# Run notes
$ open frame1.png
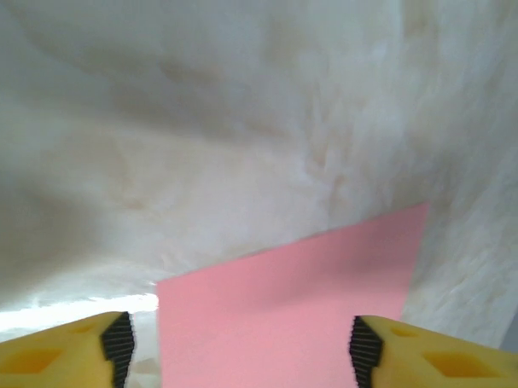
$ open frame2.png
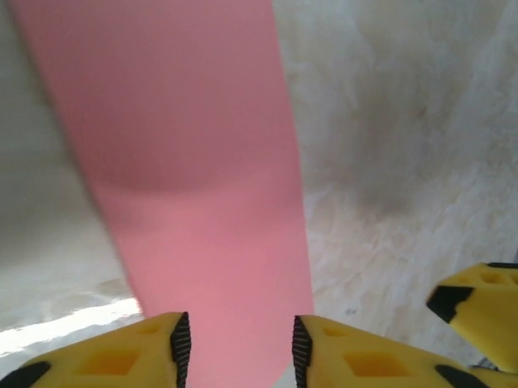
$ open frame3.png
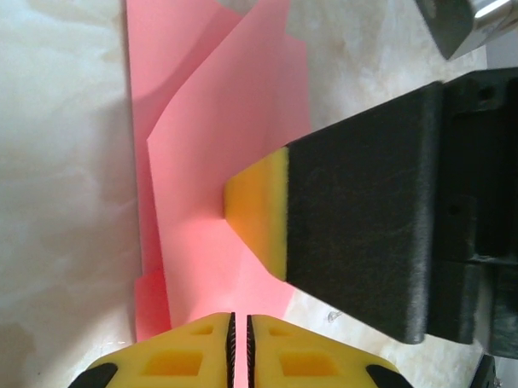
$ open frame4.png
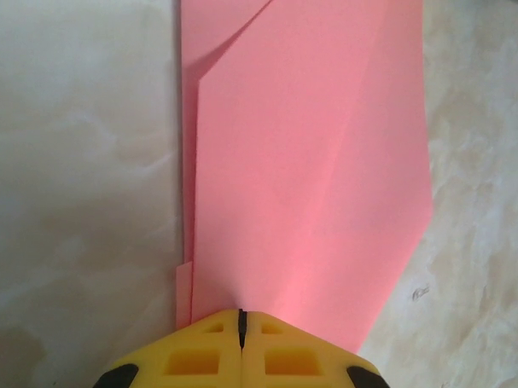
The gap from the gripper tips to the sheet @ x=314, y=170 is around 5 cm.
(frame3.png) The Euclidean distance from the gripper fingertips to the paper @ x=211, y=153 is 7 cm.
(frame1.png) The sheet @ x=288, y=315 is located 9 cm from the end effector's fingertips.
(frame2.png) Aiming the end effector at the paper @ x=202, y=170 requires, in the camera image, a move up.
